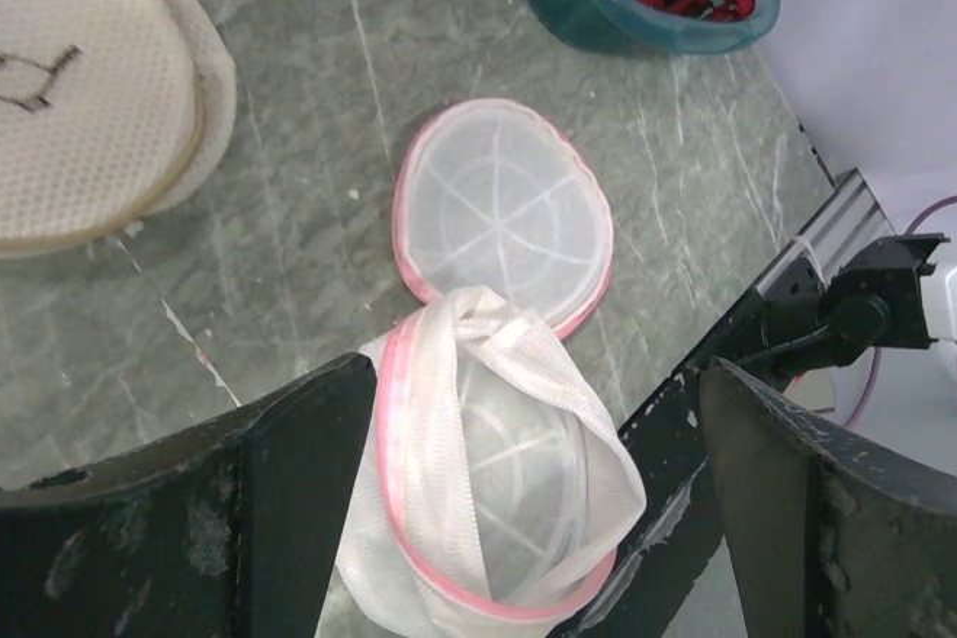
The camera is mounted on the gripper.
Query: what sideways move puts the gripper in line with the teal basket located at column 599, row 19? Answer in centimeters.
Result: Right: 3.1 cm.
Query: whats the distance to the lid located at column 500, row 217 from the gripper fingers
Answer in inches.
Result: Approximately 11.0 in.
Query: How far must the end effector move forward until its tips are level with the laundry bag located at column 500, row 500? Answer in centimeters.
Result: Approximately 5.6 cm.
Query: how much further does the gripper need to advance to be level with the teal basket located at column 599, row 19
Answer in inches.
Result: Approximately 14.4 in.
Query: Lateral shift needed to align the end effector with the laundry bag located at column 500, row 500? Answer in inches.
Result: Left: 1.2 in.
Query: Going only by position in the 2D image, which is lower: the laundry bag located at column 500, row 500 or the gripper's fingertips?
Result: The laundry bag located at column 500, row 500.
